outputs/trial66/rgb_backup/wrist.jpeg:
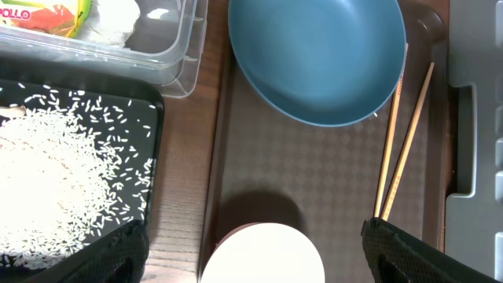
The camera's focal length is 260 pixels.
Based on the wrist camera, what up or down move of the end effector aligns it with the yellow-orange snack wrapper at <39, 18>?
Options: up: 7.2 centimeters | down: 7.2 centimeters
up: 7.2 centimeters
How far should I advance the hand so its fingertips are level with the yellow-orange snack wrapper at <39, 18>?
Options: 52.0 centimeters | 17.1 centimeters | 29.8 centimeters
17.1 centimeters
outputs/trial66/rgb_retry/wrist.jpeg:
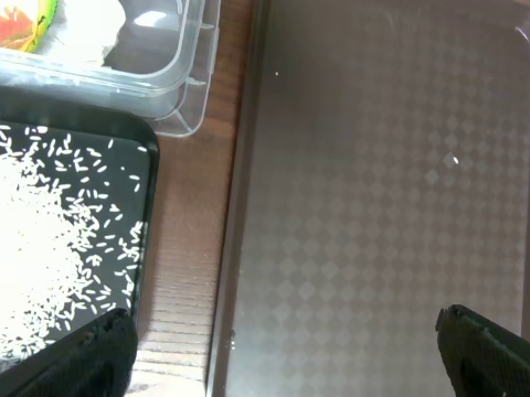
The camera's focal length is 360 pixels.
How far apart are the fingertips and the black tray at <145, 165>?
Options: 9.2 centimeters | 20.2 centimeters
20.2 centimeters
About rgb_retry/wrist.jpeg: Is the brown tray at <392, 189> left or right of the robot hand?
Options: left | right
right
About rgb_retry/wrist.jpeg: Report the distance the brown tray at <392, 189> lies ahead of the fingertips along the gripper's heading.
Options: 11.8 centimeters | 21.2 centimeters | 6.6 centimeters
21.2 centimeters
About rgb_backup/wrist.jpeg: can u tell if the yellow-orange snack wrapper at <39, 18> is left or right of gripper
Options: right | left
left
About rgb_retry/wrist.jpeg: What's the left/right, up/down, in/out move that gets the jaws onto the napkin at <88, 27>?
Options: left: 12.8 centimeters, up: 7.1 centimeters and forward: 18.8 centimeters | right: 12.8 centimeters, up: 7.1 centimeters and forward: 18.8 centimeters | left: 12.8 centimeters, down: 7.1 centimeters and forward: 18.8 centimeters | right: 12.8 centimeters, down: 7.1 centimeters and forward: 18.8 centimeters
left: 12.8 centimeters, up: 7.1 centimeters and forward: 18.8 centimeters
